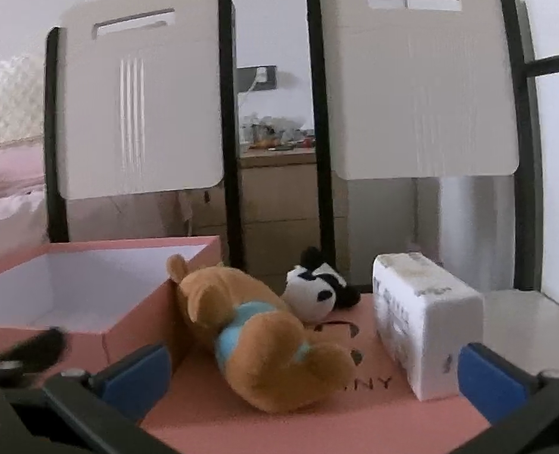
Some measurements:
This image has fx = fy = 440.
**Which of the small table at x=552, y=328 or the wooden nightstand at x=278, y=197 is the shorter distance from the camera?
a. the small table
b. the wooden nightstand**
a.

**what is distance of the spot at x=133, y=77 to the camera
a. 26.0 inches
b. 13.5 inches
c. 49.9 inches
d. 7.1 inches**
a.

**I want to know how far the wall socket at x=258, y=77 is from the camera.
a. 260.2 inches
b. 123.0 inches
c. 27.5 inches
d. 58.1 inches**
d.

